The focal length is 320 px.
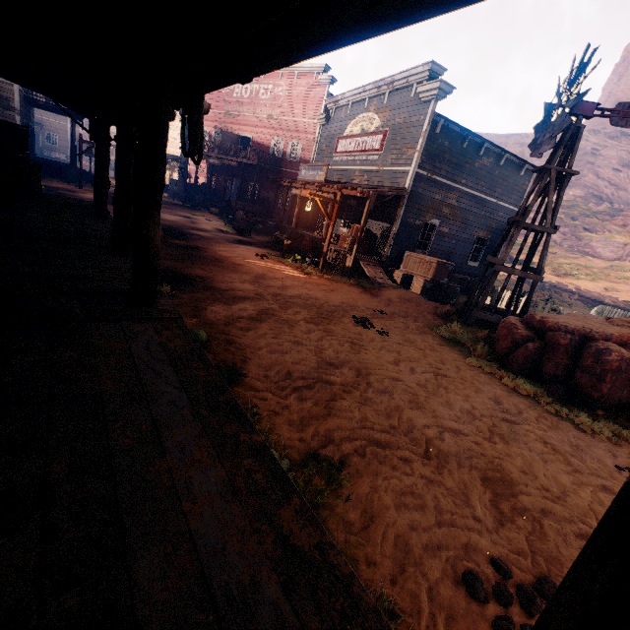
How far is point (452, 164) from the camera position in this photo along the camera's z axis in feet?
46.4

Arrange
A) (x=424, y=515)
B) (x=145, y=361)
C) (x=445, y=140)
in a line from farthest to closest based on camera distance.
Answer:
(x=445, y=140) > (x=424, y=515) > (x=145, y=361)

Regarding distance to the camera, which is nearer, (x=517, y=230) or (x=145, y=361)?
(x=145, y=361)

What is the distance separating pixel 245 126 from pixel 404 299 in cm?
2656

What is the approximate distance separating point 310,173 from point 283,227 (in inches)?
169

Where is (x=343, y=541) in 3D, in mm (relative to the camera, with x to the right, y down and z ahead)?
(239, 1930, 2680)

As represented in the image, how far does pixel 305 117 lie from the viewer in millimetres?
26062

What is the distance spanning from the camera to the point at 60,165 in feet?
76.4

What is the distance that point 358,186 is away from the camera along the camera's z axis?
12.9 metres

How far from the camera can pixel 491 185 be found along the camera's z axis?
1567 centimetres

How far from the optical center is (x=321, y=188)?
52.4ft

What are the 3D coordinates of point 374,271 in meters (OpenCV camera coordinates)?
(2.56, -1.88, 13.55)

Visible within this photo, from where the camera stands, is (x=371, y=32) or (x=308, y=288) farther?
(x=308, y=288)

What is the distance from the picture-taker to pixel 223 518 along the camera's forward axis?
164 centimetres

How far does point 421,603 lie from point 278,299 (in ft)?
23.1

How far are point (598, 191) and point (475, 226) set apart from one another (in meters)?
61.4

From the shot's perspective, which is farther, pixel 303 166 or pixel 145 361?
pixel 303 166

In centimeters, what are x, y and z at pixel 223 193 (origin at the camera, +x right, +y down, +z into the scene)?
(-827, -1105, 2862)

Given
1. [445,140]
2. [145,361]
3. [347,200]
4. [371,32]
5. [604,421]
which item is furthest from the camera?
[347,200]

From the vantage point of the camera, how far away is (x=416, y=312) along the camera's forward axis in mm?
11094

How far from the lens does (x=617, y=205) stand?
5356cm

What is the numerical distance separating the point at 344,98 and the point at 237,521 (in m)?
21.4

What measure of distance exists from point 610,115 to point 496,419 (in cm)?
996
